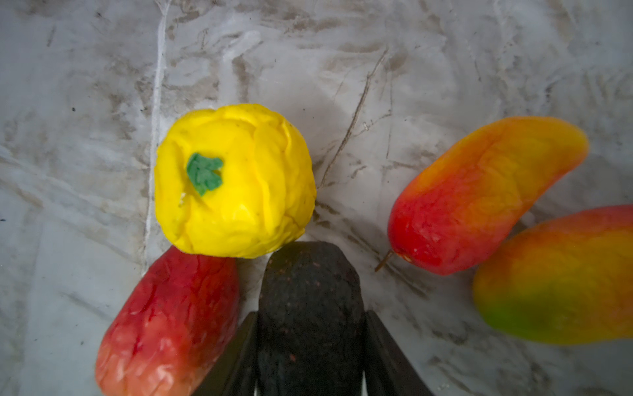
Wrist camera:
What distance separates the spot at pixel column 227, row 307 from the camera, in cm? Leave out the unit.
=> 11.0
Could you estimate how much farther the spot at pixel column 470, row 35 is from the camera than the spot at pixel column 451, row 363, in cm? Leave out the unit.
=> 2.1
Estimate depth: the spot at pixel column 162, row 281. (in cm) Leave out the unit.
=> 10.3
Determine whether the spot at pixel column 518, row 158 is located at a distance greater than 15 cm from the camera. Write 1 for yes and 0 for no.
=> 0
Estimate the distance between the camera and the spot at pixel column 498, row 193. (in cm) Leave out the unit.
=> 8.6
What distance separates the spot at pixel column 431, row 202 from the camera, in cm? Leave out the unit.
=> 9.3
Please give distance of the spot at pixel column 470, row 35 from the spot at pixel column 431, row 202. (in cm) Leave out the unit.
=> 11.3
